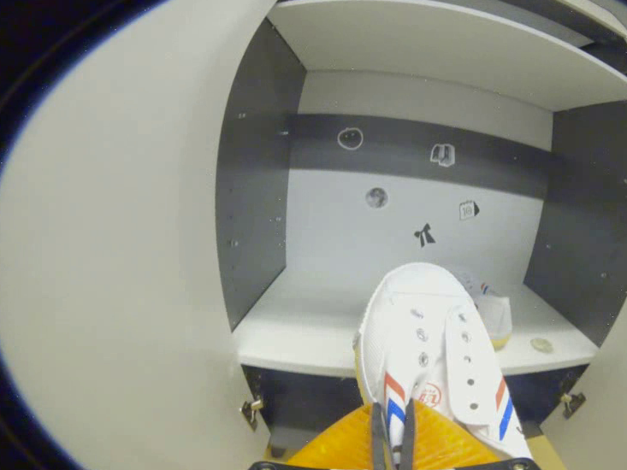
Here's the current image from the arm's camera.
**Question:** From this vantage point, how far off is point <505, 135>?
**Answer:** 38.4 cm.

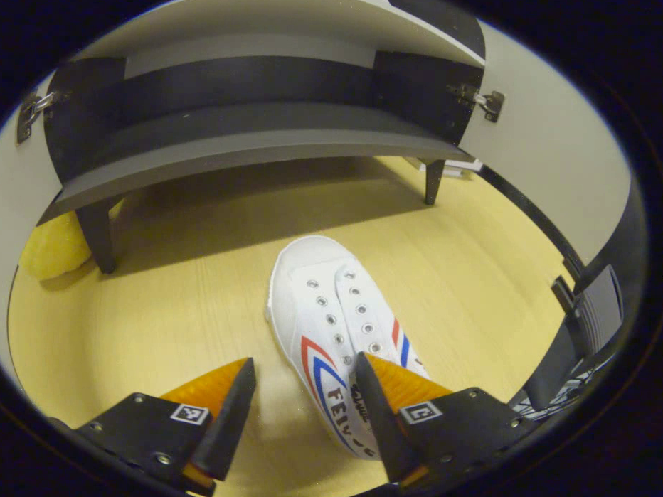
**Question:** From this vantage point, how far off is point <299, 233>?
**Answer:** 25.9 cm.

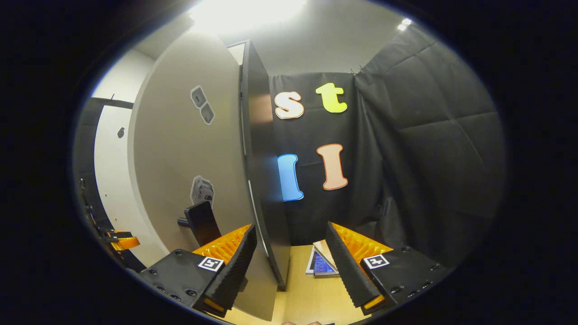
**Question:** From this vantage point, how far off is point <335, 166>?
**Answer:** 87.5 cm.

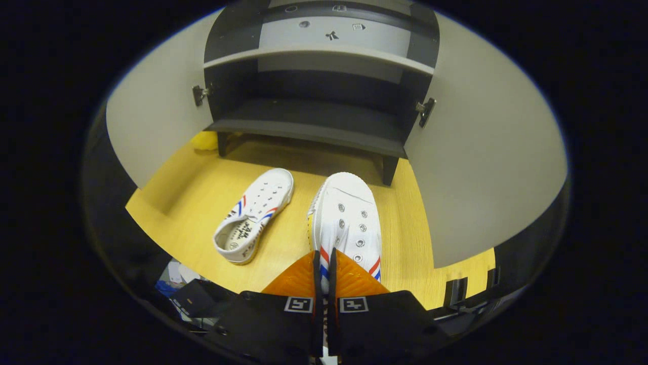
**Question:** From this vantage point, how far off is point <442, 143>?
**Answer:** 16.3 cm.

